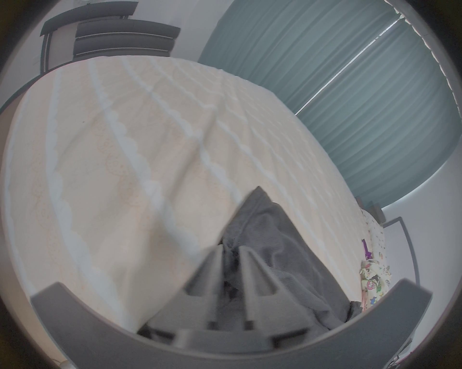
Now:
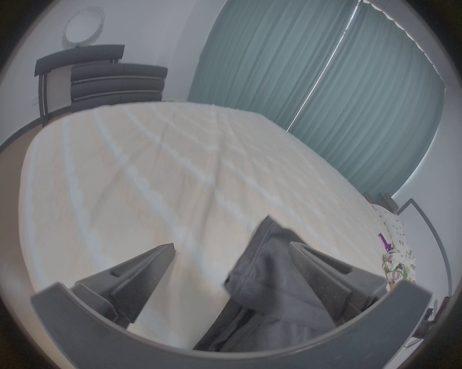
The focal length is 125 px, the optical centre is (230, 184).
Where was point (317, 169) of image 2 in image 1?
[317, 158]
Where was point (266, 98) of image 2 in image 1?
[280, 77]
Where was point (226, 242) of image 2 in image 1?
[201, 207]
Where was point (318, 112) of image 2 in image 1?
[330, 105]
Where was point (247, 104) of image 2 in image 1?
[259, 79]
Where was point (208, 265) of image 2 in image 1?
[174, 229]
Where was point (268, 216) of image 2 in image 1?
[258, 188]
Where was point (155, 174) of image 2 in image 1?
[136, 120]
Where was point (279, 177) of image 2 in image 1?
[277, 153]
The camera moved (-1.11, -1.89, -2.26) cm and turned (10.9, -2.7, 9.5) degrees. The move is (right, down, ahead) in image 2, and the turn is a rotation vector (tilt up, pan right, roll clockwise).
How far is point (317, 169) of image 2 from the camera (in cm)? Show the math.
In image 1: (317, 158)
Lens distortion: too large to triangulate
Depth ≈ 53.4 cm
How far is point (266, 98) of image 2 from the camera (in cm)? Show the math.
In image 1: (280, 77)
Lens distortion: too large to triangulate
Depth ≈ 126.6 cm
